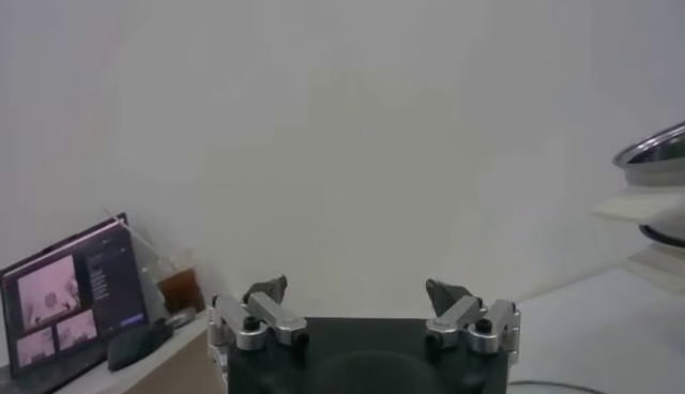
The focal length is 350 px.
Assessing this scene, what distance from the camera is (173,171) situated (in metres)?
0.722

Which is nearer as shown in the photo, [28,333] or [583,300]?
[583,300]

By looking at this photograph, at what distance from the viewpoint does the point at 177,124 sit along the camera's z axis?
0.716 meters

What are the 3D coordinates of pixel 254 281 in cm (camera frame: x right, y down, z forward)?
(-17.6, 15.6, 70.4)

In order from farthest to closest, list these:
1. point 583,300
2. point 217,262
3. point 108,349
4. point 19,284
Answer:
point 19,284 > point 217,262 > point 583,300 > point 108,349

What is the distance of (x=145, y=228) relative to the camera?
743 mm

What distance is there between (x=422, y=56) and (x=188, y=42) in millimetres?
462

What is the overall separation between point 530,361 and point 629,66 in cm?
49.7

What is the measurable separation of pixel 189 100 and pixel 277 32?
22.1 cm

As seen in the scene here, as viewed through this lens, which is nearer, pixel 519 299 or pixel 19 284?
pixel 519 299

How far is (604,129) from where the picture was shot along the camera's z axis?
1.900 feet

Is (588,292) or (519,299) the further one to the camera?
(519,299)

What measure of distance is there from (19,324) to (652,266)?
111.0 cm

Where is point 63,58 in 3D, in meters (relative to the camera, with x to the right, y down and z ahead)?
(-0.605, -0.313, 0.758)

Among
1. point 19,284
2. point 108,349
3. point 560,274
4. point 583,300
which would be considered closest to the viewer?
point 108,349

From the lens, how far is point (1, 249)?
2.689 ft

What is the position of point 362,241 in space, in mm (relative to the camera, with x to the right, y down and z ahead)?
(36, 72, 658)

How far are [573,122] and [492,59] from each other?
171 millimetres

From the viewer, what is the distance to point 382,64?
636 mm

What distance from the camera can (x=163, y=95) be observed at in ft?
2.358

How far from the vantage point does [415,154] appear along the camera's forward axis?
0.632 meters

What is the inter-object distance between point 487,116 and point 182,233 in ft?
2.069

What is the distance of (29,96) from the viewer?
777mm
